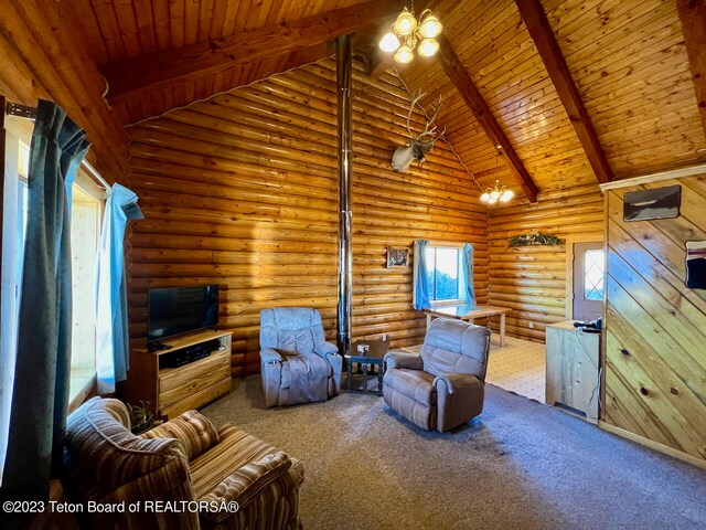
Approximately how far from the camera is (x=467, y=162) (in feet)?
21.2

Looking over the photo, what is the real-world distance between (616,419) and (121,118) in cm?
581

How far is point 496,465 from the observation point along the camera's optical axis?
91.0 inches

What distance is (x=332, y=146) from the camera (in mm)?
4840

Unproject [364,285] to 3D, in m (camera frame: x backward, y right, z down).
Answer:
(-5.25, 0.21, 0.37)

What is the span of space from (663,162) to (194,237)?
6.73m

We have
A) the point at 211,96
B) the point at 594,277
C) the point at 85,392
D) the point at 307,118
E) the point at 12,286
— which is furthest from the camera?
the point at 594,277

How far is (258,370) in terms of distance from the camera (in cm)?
427

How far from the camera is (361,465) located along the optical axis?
2316 millimetres

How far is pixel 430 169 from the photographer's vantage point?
19.8ft

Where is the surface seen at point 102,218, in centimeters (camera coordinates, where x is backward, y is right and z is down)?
(-260, -223, -42)

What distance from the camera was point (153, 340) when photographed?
2982 mm

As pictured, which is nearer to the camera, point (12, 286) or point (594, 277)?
point (12, 286)

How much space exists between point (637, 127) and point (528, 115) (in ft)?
4.68

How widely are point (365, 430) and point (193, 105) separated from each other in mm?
4345

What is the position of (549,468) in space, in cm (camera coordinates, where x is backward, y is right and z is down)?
(-229, 154, 160)

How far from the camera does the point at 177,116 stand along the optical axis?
3.65 metres

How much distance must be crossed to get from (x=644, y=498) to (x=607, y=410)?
0.97m

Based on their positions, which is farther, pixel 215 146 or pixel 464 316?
pixel 464 316

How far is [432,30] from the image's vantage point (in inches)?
113

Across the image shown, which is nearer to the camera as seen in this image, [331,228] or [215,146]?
[215,146]

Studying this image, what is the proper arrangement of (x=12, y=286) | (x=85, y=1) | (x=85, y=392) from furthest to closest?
(x=85, y=392)
(x=85, y=1)
(x=12, y=286)

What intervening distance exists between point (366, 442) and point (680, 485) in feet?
7.56
